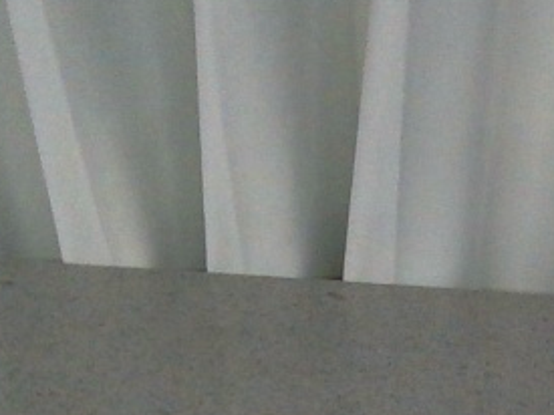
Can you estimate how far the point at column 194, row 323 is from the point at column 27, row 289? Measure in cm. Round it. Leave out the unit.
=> 17
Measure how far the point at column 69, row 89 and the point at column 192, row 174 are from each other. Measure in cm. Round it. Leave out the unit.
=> 12
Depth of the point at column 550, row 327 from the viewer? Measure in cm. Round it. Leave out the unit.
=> 61
